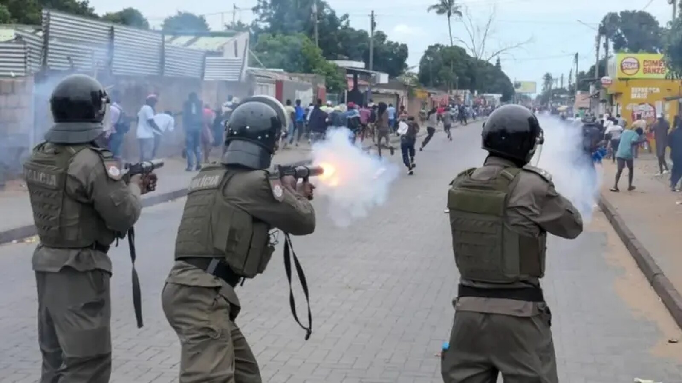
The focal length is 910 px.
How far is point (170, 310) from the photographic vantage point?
12.9 ft

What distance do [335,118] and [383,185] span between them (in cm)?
671

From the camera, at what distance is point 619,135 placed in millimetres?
27766

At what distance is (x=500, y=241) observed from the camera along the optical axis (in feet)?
12.6

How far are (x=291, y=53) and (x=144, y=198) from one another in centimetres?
3292

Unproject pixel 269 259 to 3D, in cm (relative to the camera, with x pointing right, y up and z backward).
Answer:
(-33, -31, -419)

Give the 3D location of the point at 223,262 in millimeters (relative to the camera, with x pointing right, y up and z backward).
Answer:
(-506, -305, -3910)

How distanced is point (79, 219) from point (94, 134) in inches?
16.4

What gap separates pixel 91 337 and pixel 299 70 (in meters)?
44.6

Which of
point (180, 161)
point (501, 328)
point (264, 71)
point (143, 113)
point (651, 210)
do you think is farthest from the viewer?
point (264, 71)

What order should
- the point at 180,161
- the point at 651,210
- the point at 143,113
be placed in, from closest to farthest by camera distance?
the point at 651,210 < the point at 143,113 < the point at 180,161

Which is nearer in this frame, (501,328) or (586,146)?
(501,328)

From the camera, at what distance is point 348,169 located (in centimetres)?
804

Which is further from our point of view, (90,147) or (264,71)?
(264,71)

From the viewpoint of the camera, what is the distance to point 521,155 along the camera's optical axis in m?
3.99

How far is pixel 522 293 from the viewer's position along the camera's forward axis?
3.84 metres

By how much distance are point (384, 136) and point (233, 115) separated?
21.2 m

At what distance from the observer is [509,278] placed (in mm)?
3814

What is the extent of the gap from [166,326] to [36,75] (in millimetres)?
11437

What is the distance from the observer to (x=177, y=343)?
22.5 ft

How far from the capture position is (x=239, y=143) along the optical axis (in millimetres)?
4070

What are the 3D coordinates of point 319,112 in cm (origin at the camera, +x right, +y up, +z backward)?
(-65, 239, -2769)

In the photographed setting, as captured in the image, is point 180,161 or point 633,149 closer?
point 633,149
